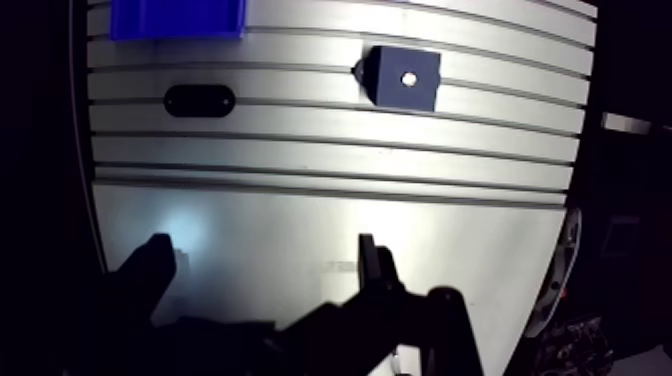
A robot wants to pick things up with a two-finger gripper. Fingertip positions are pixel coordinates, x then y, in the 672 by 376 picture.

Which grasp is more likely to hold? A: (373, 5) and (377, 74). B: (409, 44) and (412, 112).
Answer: B

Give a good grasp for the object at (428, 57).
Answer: [[393, 111], [399, 41]]

